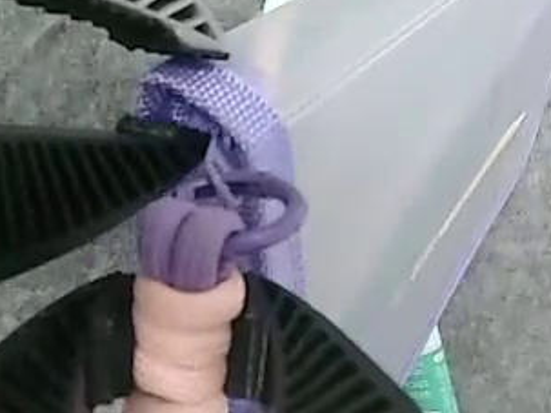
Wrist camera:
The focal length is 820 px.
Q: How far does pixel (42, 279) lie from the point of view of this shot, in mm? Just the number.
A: 273
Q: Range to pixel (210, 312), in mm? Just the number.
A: 116
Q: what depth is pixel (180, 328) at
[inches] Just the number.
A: 4.6
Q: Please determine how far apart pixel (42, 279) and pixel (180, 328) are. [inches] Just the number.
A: 6.7
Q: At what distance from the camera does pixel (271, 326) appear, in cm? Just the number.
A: 11.8
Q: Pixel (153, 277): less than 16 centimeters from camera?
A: Yep.
